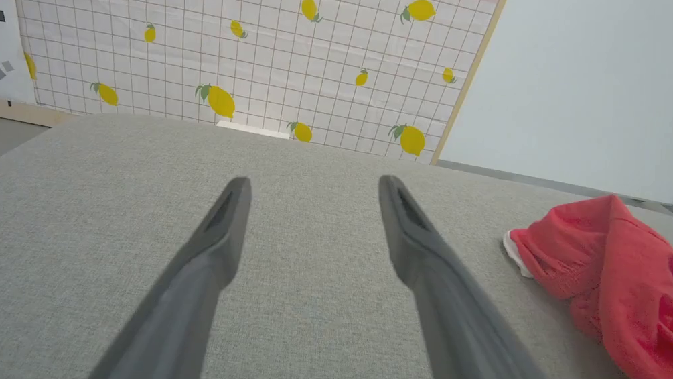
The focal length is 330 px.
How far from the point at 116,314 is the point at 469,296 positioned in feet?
0.73

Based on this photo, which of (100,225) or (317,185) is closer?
(100,225)

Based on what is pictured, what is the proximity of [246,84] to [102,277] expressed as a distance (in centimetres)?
76.8

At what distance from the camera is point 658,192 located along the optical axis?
4.517 feet

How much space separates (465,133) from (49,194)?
1164 millimetres

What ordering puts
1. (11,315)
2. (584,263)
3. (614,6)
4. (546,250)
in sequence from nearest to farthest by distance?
1. (11,315)
2. (584,263)
3. (546,250)
4. (614,6)

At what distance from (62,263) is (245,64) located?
757 millimetres

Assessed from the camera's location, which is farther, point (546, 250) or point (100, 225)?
point (546, 250)

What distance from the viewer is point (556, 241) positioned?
302mm

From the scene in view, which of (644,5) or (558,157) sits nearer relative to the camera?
(644,5)

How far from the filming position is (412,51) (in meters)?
0.87

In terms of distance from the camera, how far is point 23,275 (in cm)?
20.5

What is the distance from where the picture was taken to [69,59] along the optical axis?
2.669 ft

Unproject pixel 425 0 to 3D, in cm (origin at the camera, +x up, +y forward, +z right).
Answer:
(47.4, 80.7, 22.2)

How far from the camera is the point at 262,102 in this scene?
92.4 cm

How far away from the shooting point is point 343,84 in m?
0.91

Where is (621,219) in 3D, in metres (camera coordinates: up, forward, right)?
(-0.023, 0.274, 0.221)

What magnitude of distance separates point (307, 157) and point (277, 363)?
270 millimetres

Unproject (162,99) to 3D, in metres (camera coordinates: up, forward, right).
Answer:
(0.266, 0.901, -0.515)

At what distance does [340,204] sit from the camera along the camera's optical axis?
353 millimetres

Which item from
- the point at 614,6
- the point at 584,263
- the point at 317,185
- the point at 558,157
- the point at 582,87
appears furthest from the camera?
the point at 558,157

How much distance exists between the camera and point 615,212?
279mm

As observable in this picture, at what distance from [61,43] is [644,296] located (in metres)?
1.21
